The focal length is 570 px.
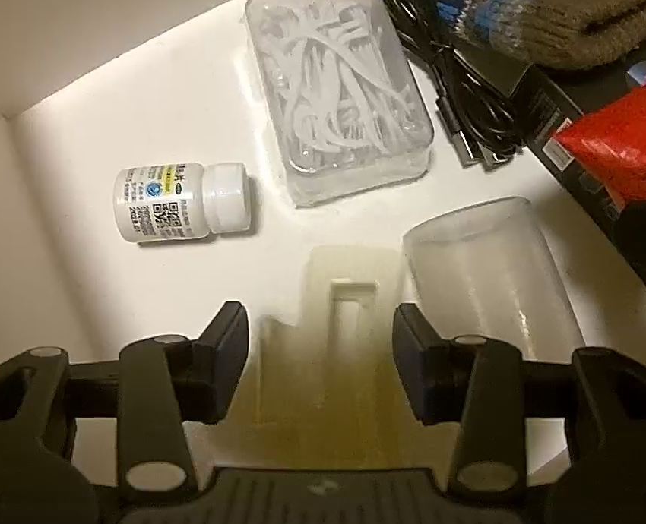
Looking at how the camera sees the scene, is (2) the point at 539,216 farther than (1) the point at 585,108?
Yes

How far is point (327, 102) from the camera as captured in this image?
200 millimetres

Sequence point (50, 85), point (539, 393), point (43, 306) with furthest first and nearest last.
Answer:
point (50, 85) > point (43, 306) > point (539, 393)

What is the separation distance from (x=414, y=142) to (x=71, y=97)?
0.497ft

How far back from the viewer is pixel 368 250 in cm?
21.1

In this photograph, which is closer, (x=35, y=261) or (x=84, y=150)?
(x=35, y=261)

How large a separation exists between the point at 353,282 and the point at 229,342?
8.9 centimetres

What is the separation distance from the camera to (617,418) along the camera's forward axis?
71mm

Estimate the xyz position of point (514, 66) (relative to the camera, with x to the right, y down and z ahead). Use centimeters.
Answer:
(7.2, -7.2, 19.6)

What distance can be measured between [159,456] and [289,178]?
144 mm

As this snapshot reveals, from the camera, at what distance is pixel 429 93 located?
9.05 inches

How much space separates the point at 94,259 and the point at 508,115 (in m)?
0.174

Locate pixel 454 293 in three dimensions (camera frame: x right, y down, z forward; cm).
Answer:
(4.7, 1.2, 20.1)

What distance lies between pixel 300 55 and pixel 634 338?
17.4 centimetres

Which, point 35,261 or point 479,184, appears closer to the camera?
point 35,261

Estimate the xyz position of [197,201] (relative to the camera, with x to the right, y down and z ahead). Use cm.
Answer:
(-4.3, -2.0, 19.3)

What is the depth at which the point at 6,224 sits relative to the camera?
0.579 ft

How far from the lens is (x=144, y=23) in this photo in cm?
22.2

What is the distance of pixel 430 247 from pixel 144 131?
0.126 meters

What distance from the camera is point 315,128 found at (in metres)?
0.198

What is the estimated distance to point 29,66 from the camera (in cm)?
20.4

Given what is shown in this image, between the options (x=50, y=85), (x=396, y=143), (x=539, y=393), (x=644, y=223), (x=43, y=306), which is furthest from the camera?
(x=50, y=85)

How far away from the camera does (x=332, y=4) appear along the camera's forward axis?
0.210 metres
